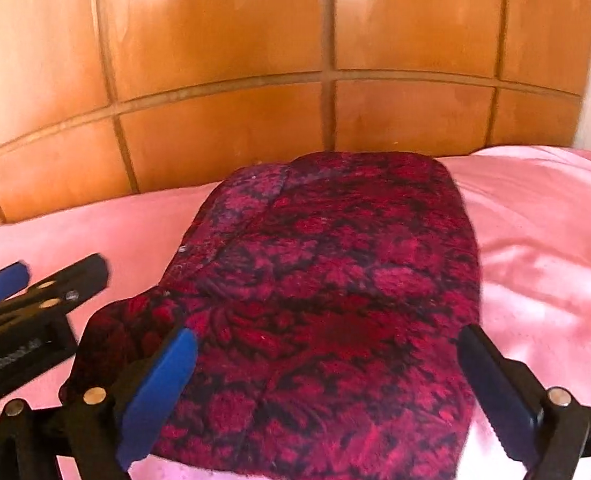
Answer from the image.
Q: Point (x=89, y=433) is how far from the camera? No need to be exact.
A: Point (x=89, y=433) has a depth from the camera of 6 centimetres.
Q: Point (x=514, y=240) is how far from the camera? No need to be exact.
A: Point (x=514, y=240) has a depth from the camera of 34 centimetres.
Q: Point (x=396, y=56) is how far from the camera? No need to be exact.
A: Point (x=396, y=56) has a depth from the camera of 52 centimetres.
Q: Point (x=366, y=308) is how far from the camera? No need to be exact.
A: Point (x=366, y=308) has a depth from the camera of 15 centimetres.
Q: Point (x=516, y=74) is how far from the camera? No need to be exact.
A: Point (x=516, y=74) has a depth from the camera of 55 centimetres.
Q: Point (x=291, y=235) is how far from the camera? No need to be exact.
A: Point (x=291, y=235) has a depth from the camera of 18 centimetres.
